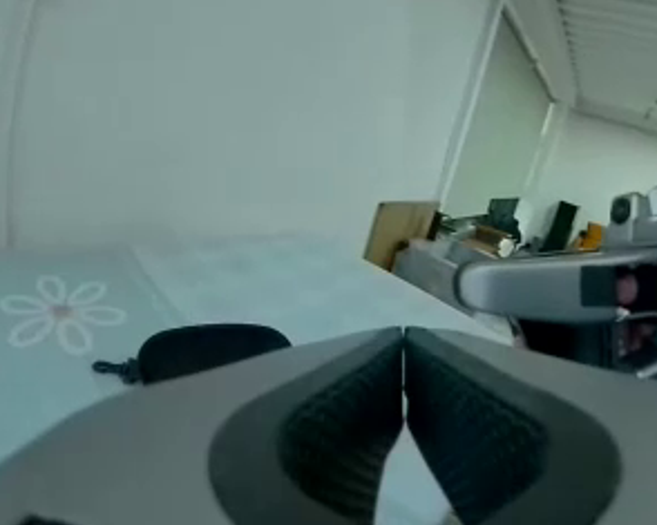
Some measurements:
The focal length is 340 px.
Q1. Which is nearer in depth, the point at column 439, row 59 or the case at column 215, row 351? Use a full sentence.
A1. From the camera's viewpoint, the closer of the point at column 439, row 59 and the case at column 215, row 351 is the case at column 215, row 351.

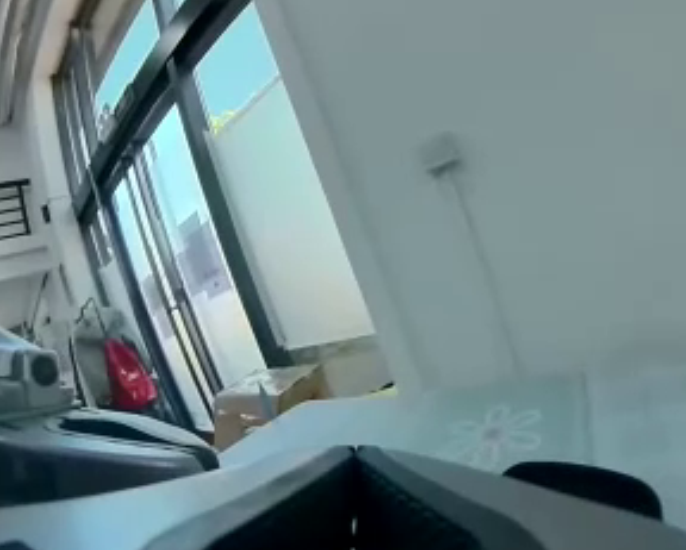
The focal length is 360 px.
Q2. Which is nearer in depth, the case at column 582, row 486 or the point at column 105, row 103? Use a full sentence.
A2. From the camera's viewpoint, the closer of the case at column 582, row 486 and the point at column 105, row 103 is the case at column 582, row 486.

